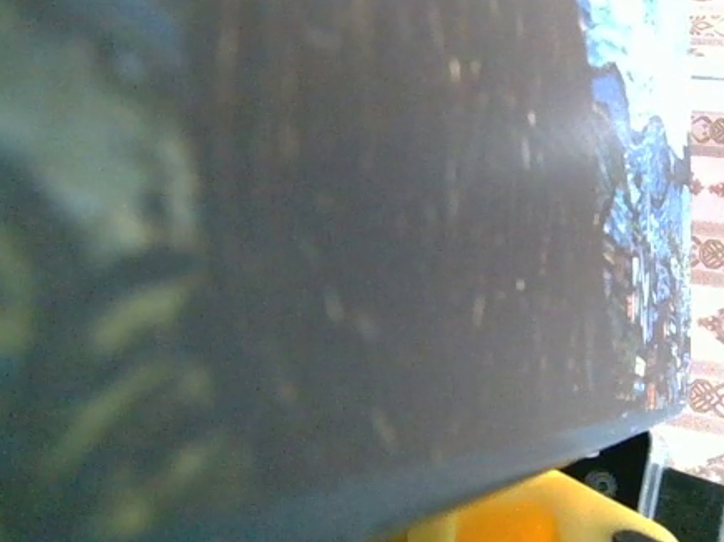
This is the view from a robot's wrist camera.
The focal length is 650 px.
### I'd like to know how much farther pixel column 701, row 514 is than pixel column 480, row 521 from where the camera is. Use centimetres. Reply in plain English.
Pixel column 701, row 514 sits deeper in the scene than pixel column 480, row 521, by 10.8 cm.

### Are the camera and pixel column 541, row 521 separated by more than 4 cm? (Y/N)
Y.

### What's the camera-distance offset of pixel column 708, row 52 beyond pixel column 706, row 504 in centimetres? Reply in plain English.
Relative to the camera, pixel column 708, row 52 is deeper than pixel column 706, row 504 by 47.3 cm.

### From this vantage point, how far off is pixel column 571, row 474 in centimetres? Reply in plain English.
Pixel column 571, row 474 has a depth from the camera of 19.3 cm.

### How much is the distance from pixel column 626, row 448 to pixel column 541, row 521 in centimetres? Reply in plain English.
A string stretched from pixel column 626, row 448 to pixel column 541, row 521 would measure 13.2 cm.

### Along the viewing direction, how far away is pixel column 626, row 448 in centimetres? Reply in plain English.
From the lens, pixel column 626, row 448 is about 18.8 cm away.

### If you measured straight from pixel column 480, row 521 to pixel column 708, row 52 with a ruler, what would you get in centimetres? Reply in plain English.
A straight line from pixel column 480, row 521 to pixel column 708, row 52 would be 72.5 cm long.

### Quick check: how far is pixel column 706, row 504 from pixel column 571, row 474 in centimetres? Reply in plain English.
As the crow flies, pixel column 706, row 504 to pixel column 571, row 474 is 3.6 cm.

